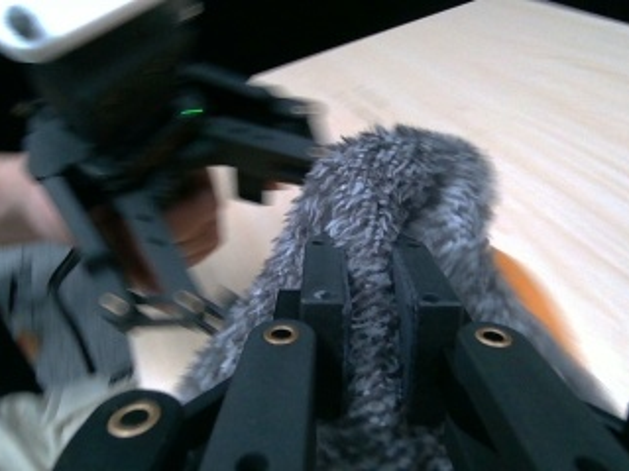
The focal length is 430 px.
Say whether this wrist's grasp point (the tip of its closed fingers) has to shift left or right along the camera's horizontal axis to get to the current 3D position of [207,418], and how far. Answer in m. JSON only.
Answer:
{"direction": "left", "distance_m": 0.027}

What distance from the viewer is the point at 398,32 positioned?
57.1cm

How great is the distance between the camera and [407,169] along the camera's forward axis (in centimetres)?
10.8

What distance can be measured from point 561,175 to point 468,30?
30.3 cm

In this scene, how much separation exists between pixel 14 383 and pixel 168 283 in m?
0.439

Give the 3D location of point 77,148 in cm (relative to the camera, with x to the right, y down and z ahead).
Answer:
(-8.5, -3.1, 15.3)

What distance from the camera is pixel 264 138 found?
16.7 cm

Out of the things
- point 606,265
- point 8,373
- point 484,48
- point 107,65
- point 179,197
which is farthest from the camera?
point 484,48

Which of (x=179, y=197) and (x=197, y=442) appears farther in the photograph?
(x=179, y=197)

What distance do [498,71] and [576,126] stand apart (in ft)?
0.408

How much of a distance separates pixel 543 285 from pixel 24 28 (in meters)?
0.274

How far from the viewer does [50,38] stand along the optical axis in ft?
0.377

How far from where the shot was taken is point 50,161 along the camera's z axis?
15.1 cm

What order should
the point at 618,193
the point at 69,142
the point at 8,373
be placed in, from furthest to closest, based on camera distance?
the point at 8,373
the point at 618,193
the point at 69,142

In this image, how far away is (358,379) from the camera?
0.263 ft

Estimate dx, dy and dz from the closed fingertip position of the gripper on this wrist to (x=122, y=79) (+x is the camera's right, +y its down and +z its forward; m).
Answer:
(-0.073, -0.058, 0.028)

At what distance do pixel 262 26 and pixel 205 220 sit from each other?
452 millimetres

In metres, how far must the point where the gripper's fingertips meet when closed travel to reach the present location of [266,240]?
0.218

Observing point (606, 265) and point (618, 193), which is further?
point (618, 193)

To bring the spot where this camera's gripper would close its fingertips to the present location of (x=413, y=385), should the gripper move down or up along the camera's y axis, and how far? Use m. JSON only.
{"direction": "down", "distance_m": 0.020}

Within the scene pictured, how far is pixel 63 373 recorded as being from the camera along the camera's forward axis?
1050mm

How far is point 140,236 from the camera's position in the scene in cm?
14.4

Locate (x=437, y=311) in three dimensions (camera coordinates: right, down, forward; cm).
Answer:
(2.0, 1.3, 7.1)

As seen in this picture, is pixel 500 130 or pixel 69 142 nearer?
pixel 69 142

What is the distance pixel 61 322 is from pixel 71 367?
0.164 m

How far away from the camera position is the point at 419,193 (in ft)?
0.355

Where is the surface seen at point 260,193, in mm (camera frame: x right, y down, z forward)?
(-25, -20, 200)
